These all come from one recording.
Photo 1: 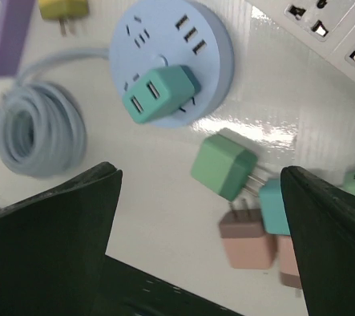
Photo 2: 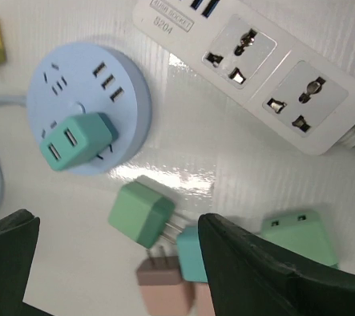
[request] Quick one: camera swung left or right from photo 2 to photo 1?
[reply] left
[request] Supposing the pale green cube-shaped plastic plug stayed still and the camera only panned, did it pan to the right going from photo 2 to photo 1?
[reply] no
